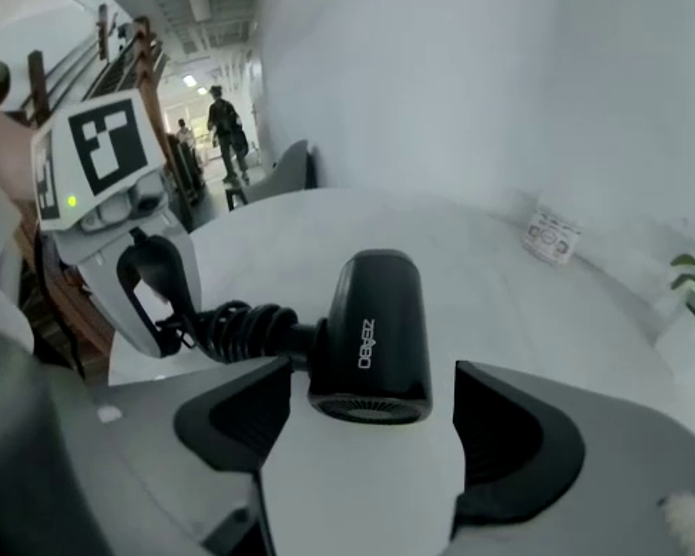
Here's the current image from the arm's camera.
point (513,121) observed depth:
21.7 cm
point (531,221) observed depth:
21.9 cm
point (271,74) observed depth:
119.6 cm
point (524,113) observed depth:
19.5 cm
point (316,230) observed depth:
32.8 cm
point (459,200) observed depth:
38.2 cm
